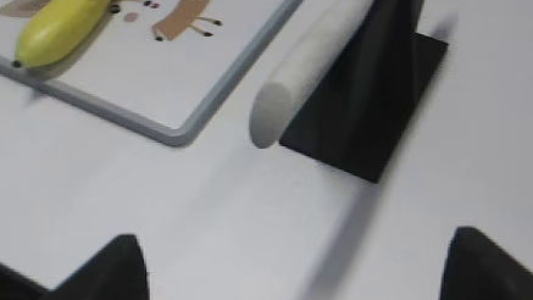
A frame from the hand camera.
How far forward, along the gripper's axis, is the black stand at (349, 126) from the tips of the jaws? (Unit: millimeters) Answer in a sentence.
It's 272 mm.
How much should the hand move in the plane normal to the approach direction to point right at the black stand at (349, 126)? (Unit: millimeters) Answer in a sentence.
Move the gripper 39 mm right and 75 mm down.
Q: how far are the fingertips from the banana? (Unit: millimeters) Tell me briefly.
392 mm in a straight line.
